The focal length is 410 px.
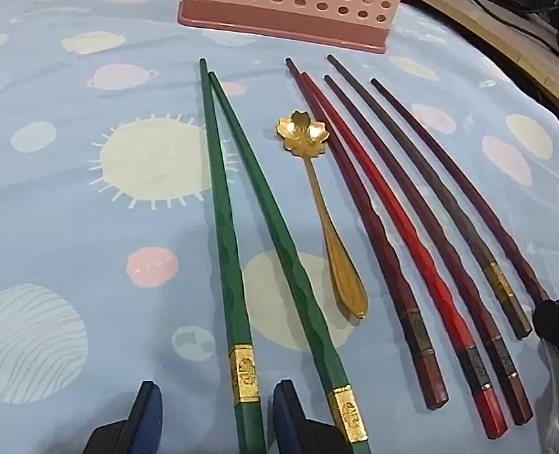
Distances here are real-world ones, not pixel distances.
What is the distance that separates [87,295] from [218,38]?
0.229 metres

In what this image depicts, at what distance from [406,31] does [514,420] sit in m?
0.382

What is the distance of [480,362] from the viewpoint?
0.147 meters

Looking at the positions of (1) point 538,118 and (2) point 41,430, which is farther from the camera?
(1) point 538,118

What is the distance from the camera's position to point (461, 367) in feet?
0.487

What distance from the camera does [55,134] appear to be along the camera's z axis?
0.599 ft

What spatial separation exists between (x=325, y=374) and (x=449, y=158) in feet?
0.564

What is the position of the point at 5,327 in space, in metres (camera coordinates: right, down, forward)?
(-0.095, 0.033, 0.116)

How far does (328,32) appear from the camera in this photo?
32.2 cm

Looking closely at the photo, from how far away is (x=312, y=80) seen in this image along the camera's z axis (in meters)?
0.262

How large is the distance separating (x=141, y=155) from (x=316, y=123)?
0.294 ft

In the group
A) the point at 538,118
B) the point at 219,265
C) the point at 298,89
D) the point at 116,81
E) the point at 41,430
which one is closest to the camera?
the point at 41,430

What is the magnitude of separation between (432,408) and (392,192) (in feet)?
0.351

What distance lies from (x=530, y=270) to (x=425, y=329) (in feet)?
0.313

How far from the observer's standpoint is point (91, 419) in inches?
4.13

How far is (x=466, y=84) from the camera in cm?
34.2

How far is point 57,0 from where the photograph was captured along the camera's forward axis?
31.0 cm

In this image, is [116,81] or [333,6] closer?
[116,81]

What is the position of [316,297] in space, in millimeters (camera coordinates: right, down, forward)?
(14, 27, 155)

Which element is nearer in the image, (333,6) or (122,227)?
(122,227)

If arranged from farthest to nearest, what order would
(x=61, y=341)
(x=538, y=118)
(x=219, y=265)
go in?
(x=538, y=118) > (x=219, y=265) > (x=61, y=341)

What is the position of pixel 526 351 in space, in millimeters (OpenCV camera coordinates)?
(120, 53, 162)

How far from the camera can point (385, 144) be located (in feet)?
0.774
